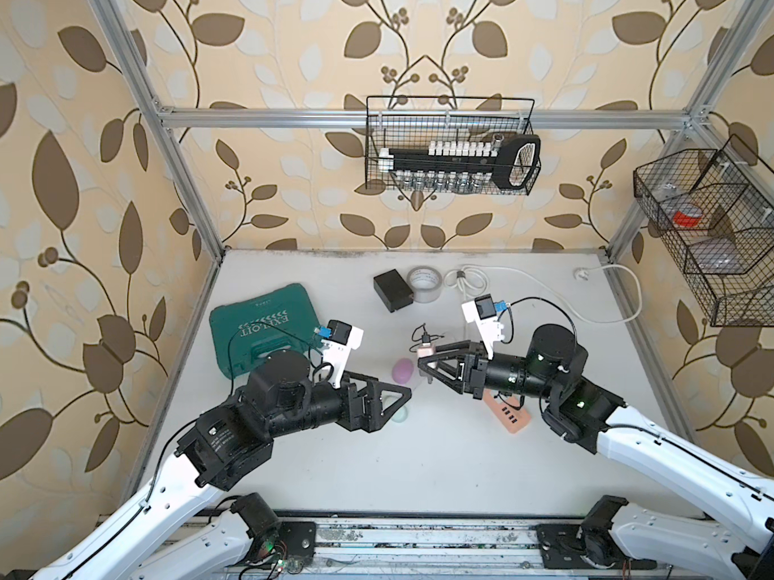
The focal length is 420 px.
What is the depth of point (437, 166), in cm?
87.3
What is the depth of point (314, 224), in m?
1.189
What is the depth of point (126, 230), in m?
0.849
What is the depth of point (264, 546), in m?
0.655
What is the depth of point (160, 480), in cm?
45.3
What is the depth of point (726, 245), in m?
0.787
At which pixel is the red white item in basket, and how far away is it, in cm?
(685, 219), 82.1 cm
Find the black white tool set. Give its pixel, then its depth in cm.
(514, 162), 84.9 cm
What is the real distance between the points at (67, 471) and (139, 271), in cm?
39.9
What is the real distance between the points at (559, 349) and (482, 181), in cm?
47.0
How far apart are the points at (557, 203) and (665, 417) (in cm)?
57.9
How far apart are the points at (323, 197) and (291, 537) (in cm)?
78.8
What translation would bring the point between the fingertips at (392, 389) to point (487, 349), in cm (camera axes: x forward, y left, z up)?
-3.7, -13.9, 6.8
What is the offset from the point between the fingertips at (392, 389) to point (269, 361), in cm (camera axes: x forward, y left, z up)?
-15.1, 14.7, 6.9
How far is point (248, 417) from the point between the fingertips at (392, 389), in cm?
22.3
